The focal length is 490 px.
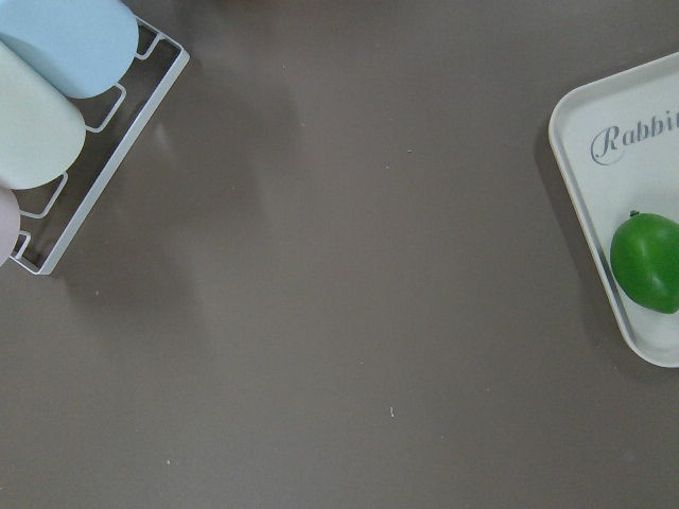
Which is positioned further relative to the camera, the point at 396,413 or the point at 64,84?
the point at 396,413

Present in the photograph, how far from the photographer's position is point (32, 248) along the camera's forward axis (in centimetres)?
42.7

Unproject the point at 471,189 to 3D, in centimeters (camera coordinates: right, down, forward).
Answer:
(10.5, -5.4, 39.3)

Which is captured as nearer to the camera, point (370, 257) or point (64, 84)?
point (64, 84)

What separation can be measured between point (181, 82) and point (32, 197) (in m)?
0.164

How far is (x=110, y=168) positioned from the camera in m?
0.418

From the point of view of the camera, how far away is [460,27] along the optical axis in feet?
1.314

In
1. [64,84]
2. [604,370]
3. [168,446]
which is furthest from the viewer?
[168,446]

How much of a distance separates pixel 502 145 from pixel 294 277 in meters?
0.197

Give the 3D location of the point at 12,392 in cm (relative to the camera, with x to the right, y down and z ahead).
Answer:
(-28.3, 11.8, 42.4)

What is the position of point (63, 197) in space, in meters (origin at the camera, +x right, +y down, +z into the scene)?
(-0.239, -0.051, 0.425)

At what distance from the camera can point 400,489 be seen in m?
0.387

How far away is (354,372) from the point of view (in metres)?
0.395

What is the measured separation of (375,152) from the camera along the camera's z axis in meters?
0.402

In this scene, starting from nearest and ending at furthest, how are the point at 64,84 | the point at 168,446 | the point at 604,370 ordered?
the point at 64,84 → the point at 604,370 → the point at 168,446

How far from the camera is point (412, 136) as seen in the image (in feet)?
1.312

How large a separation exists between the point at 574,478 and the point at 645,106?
0.959 ft

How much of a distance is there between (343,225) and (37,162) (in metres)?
0.219

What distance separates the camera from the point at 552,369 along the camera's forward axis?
0.379 meters

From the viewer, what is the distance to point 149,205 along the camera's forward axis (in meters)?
0.420

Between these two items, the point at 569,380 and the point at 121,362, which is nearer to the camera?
the point at 569,380

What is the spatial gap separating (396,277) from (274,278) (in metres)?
0.100

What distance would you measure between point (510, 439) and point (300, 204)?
249 mm
